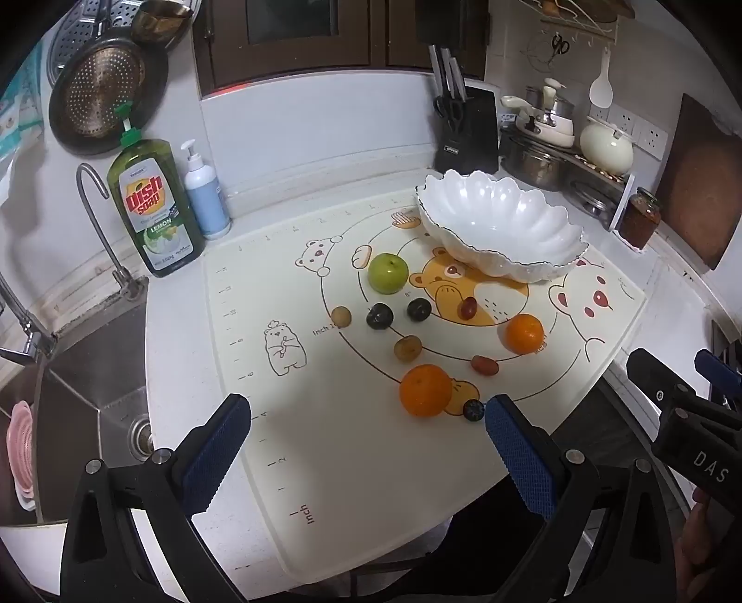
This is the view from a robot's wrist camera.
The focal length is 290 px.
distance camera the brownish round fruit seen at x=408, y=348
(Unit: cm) Depth: 27.6 cm.
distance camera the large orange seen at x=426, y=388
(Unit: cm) Depth: 23.2 cm.
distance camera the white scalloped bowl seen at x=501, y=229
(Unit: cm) Depth: 45.4 cm.
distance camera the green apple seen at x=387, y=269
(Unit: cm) Depth: 32.6 cm.
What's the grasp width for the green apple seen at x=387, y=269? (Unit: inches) I'd estimate 1.9 in.
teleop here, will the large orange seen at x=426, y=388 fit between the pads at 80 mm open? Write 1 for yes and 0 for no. 1
